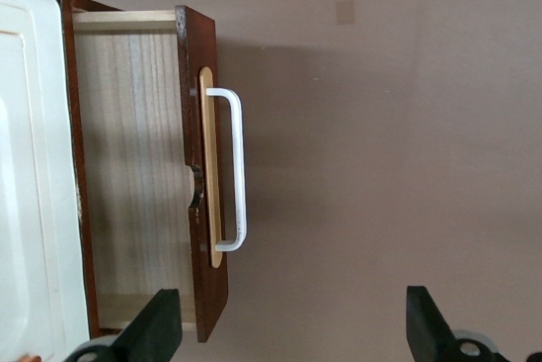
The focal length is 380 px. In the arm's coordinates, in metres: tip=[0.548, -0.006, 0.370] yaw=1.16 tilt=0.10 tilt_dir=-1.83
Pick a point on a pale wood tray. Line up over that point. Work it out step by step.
Pale wood tray: pixel (128, 165)
Spot straight below the gripper: (336, 141)
Offset right in the picture: about -0.210 m
Offset up in the picture: about -0.004 m
Picture right, in the arm's axes = (cos(yaw), sin(yaw)) = (cos(1.16), sin(1.16)) = (0.399, 0.917)
Picture up, in the arm's axes = (-sin(yaw), cos(yaw)) = (-0.917, 0.399)
Move = offset right * picture right + offset up * picture up = -0.210 * (0.399, 0.917) + (-0.004) * (-0.917, 0.399) = (-0.080, -0.194) m
Goal = tip + move = (0.548, -0.006) + (-0.080, -0.194) = (0.468, -0.200) m
Length of the move = sqrt((-0.080)^2 + (-0.194)^2) = 0.210 m
Lined up before moving (within 0.02 m)? 0.210 >= 0.02, so no
